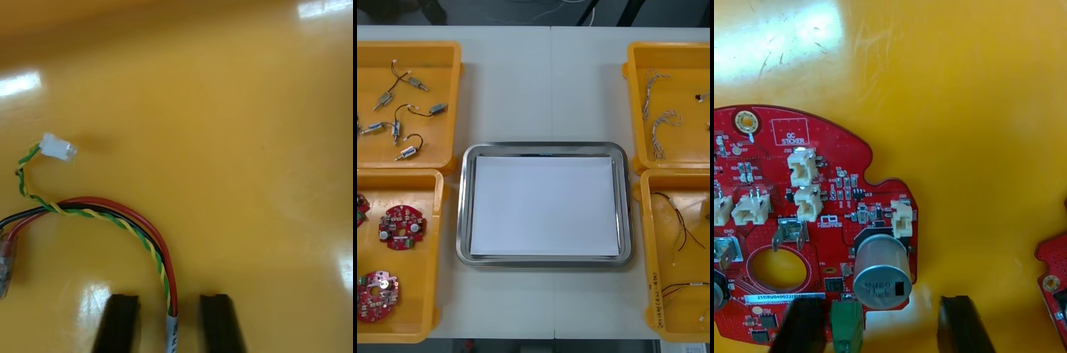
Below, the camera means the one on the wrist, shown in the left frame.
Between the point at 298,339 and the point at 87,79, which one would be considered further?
the point at 298,339

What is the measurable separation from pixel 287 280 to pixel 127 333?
0.182 ft

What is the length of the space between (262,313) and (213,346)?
30mm

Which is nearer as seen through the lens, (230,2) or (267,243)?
(230,2)

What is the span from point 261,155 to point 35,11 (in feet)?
0.24

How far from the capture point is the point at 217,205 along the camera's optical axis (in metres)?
0.09

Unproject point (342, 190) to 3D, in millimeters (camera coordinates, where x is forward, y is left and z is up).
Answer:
(92, -52, -4)

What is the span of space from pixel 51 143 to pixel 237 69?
0.179 ft

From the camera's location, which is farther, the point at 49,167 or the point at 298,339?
the point at 298,339

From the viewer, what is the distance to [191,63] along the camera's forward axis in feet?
0.26

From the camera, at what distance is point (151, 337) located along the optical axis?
0.353ft

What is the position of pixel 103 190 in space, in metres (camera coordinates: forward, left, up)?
(0.090, 0.023, -0.004)

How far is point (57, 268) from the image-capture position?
9.8cm

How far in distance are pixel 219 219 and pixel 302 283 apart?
0.127 ft

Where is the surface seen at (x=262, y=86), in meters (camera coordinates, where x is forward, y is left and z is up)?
(0.082, -0.024, 0.026)

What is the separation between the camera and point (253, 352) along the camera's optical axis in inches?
4.35

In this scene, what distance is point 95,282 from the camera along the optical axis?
10.0 centimetres

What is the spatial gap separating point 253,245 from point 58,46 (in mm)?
85

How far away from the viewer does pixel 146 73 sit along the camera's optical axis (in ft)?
0.26

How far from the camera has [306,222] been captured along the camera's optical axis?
9.5cm

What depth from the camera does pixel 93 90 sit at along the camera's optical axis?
8.1 centimetres
